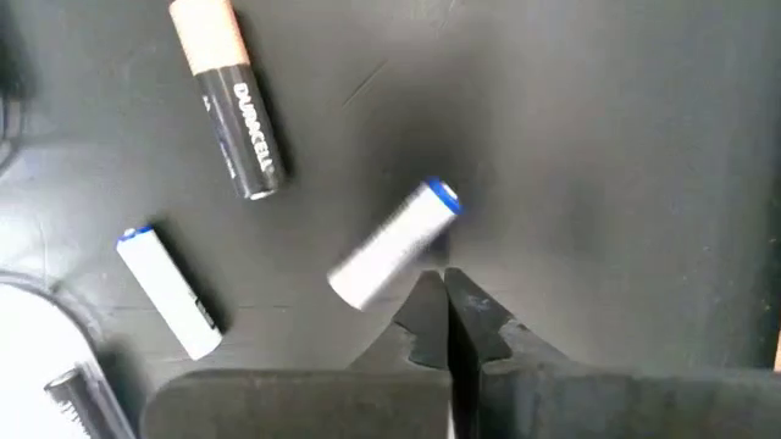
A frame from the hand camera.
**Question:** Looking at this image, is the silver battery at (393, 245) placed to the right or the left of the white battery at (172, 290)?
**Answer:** right

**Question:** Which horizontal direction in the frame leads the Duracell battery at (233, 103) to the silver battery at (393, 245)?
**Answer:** right

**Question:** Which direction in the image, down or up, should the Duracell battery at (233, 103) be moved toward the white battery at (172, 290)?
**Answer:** down

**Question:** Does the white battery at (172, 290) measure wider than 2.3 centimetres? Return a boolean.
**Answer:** False

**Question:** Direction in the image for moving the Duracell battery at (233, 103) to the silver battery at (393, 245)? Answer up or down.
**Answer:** down

